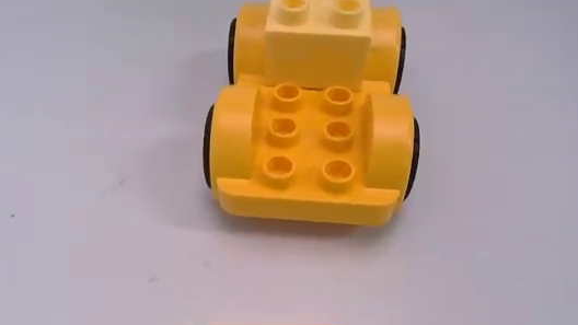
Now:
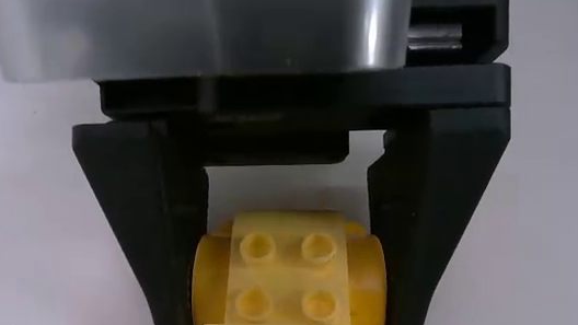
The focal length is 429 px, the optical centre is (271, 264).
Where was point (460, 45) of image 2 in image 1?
out of view
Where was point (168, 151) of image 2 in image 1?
out of view
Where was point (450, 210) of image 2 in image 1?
out of view
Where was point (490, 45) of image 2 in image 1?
moved
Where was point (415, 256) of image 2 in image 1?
out of view
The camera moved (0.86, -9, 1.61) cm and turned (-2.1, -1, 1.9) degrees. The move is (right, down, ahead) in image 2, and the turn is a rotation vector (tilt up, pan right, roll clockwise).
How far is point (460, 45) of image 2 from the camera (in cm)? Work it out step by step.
In image 1: out of view, so can't triangulate
Depth by eye ~ 10.0 cm
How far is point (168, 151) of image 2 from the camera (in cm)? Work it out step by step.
In image 1: out of view, so can't triangulate
Depth by eye ~ 10.1 cm
